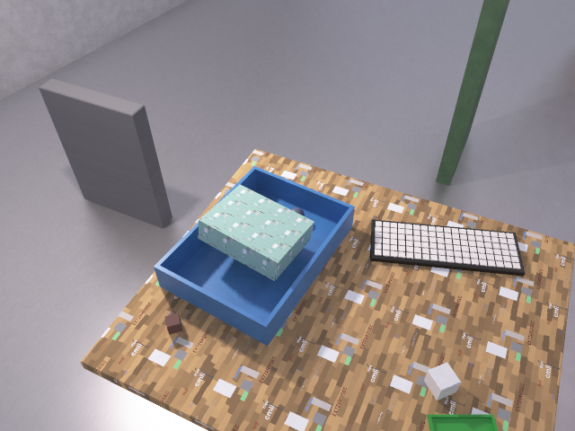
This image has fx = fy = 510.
depth order the cube seen at (x=442, y=381) vs the keyboard seen at (x=446, y=247) - farther - The keyboard.
true distance the keyboard seen at (x=446, y=247) to the block seen at (x=173, y=323) - 0.66 m.
spatial distance the cube seen at (x=442, y=381) to the surface at (x=360, y=384) - 0.16 m.
the surface at (x=436, y=326) z distance from camera - 1.11 m.
distance camera to the block seen at (x=173, y=323) - 1.09 m.
range delta the surface at (x=66, y=190) minus the box seen at (x=255, y=231) - 1.41 m.
